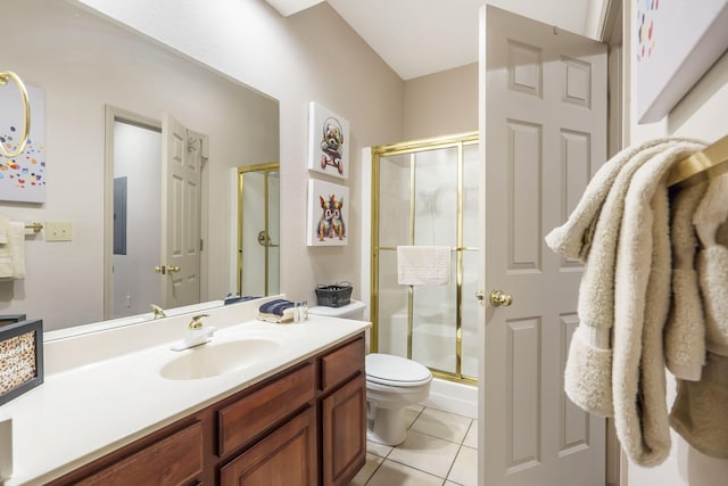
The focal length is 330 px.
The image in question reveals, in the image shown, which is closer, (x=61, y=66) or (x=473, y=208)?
(x=61, y=66)

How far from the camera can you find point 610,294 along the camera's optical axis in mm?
394

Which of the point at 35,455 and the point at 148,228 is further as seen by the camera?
the point at 148,228

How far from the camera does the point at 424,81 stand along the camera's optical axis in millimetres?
3164

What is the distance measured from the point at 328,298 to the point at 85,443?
57.6 inches

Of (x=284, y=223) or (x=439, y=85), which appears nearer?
(x=284, y=223)

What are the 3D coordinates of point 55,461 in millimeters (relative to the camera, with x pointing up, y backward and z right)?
(-395, -594, -559)

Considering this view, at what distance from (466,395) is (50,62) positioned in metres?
2.66

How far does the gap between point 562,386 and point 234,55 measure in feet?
7.08

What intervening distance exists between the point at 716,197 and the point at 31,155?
59.0 inches

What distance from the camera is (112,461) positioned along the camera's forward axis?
66 cm

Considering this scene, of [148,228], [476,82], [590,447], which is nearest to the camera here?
[148,228]

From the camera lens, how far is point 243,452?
942 mm

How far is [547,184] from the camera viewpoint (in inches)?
56.0

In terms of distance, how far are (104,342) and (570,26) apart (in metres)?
3.16

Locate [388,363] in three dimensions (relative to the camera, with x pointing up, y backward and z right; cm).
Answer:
(-75, -204, 15)

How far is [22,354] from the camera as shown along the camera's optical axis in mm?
835

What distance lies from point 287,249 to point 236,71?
939mm

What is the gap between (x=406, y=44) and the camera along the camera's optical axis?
8.73 ft

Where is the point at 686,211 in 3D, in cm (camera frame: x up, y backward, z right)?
(3, -36, 35)

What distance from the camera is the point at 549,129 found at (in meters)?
1.42

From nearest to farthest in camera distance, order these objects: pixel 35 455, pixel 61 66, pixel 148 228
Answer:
pixel 35 455
pixel 61 66
pixel 148 228

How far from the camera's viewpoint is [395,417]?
6.24 feet
